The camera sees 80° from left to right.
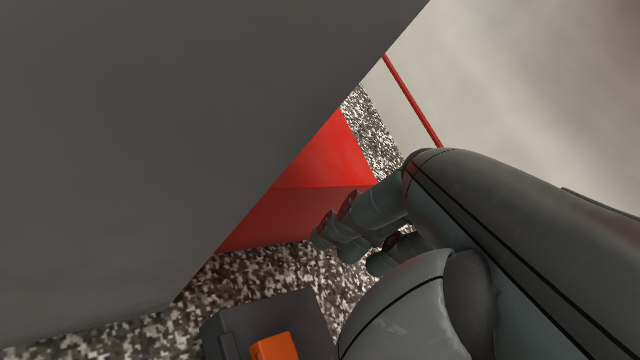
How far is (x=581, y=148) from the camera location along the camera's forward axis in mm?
1381

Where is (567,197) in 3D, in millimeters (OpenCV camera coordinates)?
(55, 4, 85)

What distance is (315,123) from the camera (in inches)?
6.89

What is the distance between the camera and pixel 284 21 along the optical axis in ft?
0.389

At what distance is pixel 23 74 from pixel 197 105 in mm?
49

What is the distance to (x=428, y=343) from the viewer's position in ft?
0.266

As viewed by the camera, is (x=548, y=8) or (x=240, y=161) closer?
(x=240, y=161)

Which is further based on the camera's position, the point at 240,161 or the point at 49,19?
the point at 240,161

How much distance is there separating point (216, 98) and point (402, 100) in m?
1.927

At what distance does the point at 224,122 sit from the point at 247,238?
0.267 metres

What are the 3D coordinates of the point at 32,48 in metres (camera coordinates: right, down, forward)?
(-0.072, -0.033, 0.096)

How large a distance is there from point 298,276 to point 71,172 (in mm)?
336

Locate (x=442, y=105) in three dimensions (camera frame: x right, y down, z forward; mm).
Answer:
(575, -350, 1797)

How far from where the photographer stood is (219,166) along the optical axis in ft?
0.575

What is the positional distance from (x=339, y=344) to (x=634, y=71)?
160.8 centimetres

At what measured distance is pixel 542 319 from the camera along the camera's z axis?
0.210ft

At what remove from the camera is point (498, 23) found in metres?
1.594

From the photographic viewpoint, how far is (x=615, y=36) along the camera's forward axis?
130.0cm

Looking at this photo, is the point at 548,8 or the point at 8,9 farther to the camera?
the point at 548,8

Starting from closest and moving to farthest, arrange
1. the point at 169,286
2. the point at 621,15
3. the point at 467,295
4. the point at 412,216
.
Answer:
1. the point at 467,295
2. the point at 412,216
3. the point at 169,286
4. the point at 621,15

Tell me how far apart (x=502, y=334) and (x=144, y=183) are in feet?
0.479

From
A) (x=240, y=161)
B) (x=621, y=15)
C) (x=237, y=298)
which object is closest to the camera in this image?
(x=240, y=161)

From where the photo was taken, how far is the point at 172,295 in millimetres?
317
